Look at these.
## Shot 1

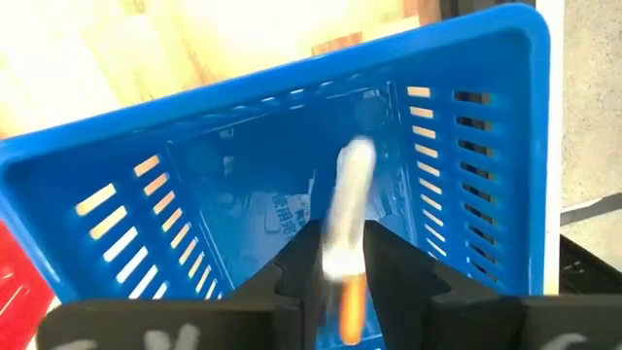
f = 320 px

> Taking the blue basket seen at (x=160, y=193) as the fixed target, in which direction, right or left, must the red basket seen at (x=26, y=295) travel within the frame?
right
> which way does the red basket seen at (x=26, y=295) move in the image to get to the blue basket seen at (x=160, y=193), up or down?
up
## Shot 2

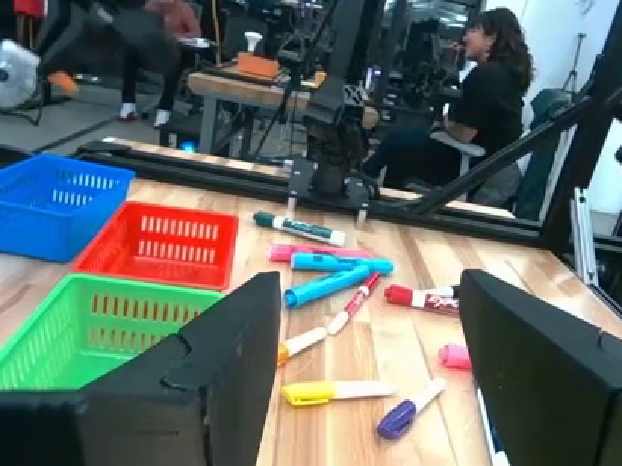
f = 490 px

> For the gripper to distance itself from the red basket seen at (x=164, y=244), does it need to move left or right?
right
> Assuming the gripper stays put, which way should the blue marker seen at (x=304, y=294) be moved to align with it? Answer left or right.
right
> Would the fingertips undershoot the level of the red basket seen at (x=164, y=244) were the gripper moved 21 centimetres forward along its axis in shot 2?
Yes
